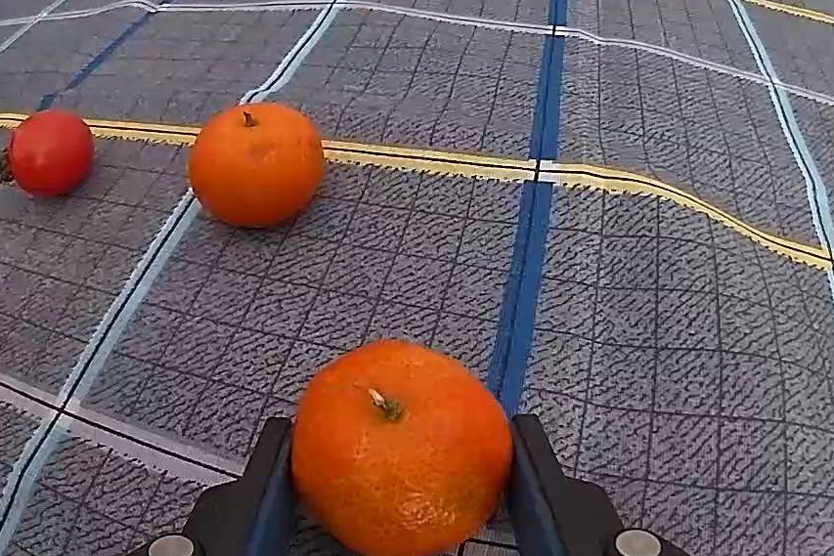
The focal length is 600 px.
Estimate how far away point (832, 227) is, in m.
0.17
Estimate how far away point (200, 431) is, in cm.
13.2
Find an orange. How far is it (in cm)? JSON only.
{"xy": [398, 435], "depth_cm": 9.6}
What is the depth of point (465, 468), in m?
0.10
